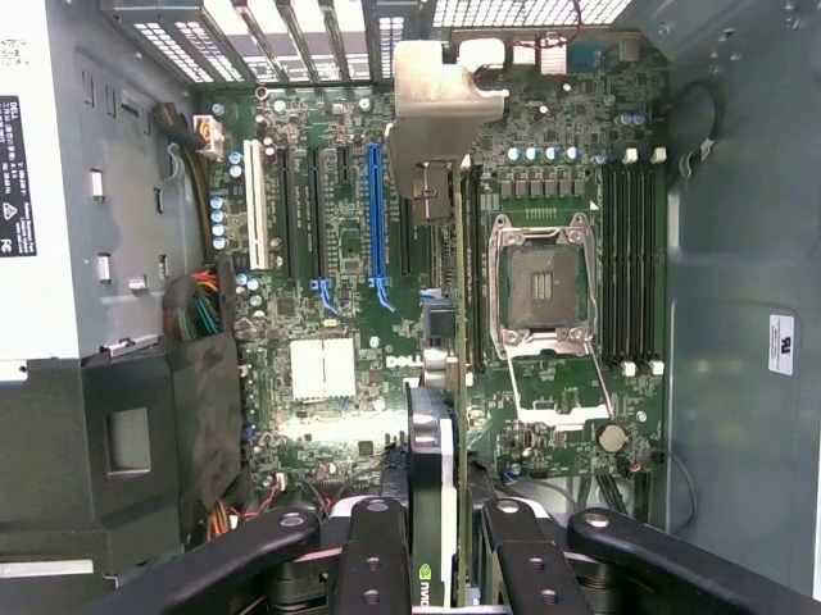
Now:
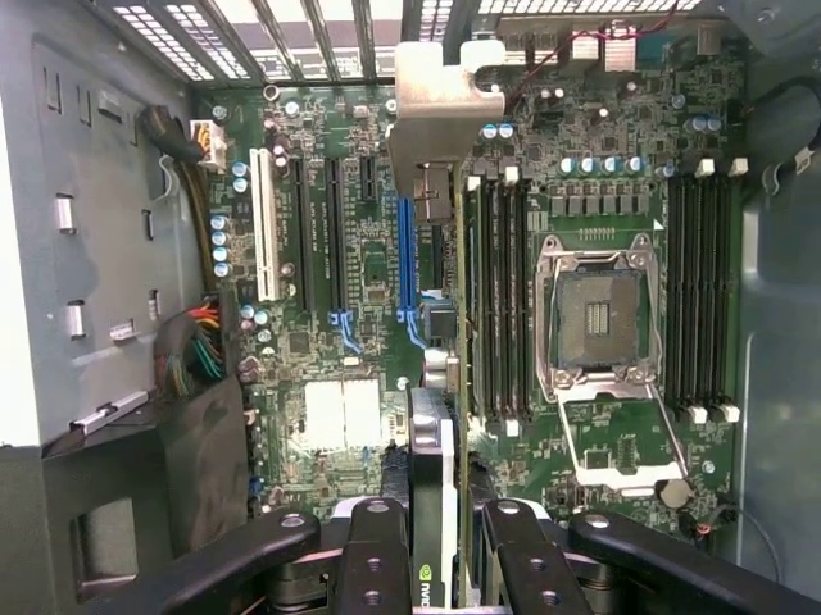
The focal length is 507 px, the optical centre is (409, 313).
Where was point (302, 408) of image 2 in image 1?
[287, 363]
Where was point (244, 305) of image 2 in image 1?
[238, 274]
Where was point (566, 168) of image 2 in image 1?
[513, 156]
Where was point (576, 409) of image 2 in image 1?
[525, 365]
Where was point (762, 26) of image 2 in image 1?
[662, 37]
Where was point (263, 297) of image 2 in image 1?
[255, 266]
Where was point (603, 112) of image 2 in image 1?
[543, 109]
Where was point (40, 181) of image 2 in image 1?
[79, 157]
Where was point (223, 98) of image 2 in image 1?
[221, 97]
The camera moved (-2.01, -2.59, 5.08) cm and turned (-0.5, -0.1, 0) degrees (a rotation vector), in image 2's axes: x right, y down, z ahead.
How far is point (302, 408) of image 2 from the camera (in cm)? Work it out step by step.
Match in image 1: (287, 363)
Lens distortion: small
Corrected for the turn = (287, 363) rotated by (0.5, 0.1, 0) degrees = (288, 359)
Shift in y = 359 − 408 = -49 px
Pixels from centre = 359 − 313 = 46 px
Depth = (focal length × move down − pixels from centre × move ahead) ÷ shift = (507 × (-2.59) − 46 × 5.08) ÷ (-49) = (-1313.13 − 233.68) ÷ (-49) = -1546.81 ÷ (-49) = 31.6 cm
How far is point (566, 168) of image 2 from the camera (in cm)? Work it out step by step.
Match in image 1: (513, 156)
Lens distortion: small
Corrected for the turn = (513, 156) rotated by (0.5, 0.1, 0) degrees = (514, 151)
Shift in x = 514 − 566 = -52 px
Pixels from centre = 514 − 409 = 105 px
Depth = (focal length × move right − pixels from centre × move ahead) ÷ shift = (507 × (-2.01) − 105 × 5.08) ÷ (-52) = (-1019.07 − 533.4) ÷ (-52) = -1552.47 ÷ (-52) = 29.9 cm
